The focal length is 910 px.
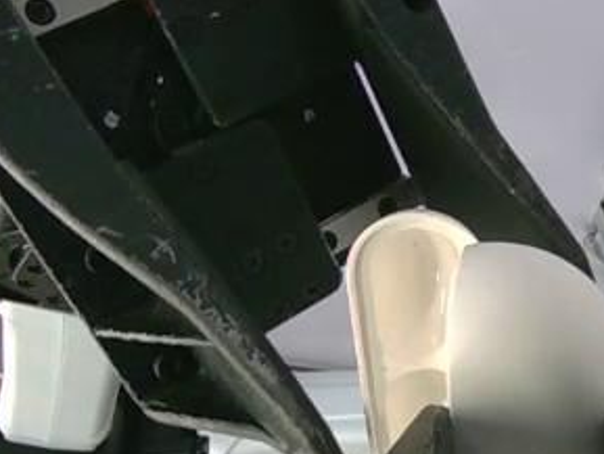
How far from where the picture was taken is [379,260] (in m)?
0.146

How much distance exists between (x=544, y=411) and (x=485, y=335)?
1.4 cm

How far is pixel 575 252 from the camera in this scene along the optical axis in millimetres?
178

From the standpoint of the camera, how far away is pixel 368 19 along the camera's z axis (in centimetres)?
21.0

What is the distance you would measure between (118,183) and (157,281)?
0.023 m

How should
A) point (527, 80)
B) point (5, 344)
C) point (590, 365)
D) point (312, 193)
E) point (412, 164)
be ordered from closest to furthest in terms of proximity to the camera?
point (590, 365)
point (412, 164)
point (312, 193)
point (5, 344)
point (527, 80)

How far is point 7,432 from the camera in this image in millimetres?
489

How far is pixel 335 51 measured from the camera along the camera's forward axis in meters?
0.234

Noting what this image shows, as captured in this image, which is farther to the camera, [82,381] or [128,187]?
[82,381]

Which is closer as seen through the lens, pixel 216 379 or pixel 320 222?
pixel 216 379

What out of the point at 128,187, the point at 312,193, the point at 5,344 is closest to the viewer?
the point at 128,187

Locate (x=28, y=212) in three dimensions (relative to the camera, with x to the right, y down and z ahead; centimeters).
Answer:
(-5.5, -0.2, 21.1)

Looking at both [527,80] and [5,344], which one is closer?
[5,344]

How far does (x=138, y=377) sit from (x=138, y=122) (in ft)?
0.196

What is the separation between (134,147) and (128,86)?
0.045 ft

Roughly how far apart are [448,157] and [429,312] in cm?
6.5

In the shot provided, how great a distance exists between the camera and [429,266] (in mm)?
144

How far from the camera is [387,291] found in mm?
147

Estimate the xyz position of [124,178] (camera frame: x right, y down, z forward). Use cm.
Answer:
(-3.3, -0.9, 19.6)

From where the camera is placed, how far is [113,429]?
0.531 m

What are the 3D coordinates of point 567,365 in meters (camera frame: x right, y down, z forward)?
(0.037, 0.019, 0.123)

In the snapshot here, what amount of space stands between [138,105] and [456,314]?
0.412 feet

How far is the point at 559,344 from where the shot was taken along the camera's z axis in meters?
0.123
